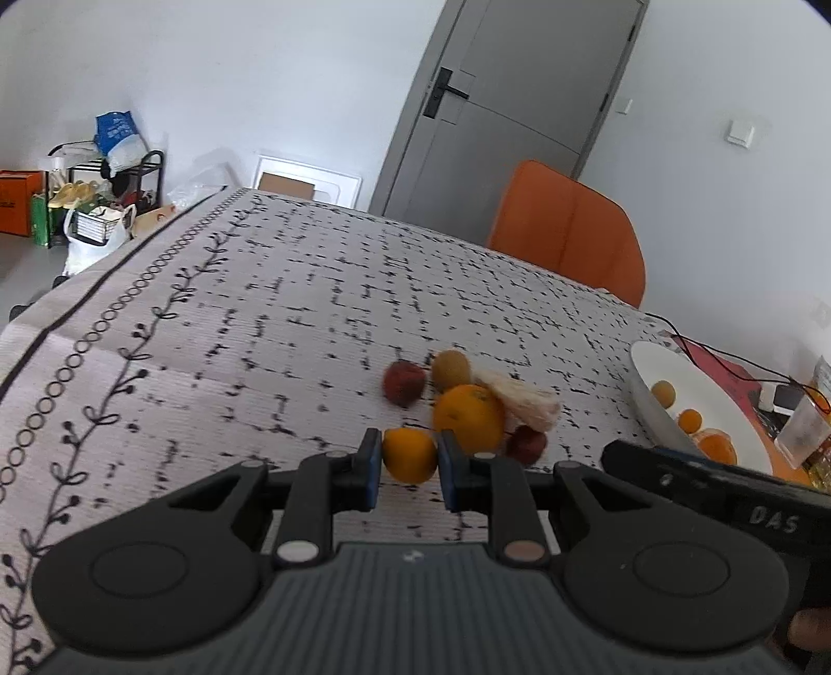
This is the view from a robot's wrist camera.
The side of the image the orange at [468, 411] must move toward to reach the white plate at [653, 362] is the right.
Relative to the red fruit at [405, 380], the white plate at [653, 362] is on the right in the image.
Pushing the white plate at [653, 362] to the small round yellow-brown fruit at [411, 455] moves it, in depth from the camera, closer
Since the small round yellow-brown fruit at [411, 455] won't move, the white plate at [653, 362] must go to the left in the image to meet it.
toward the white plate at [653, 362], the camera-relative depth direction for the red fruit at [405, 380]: farther
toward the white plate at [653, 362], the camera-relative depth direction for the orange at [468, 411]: farther
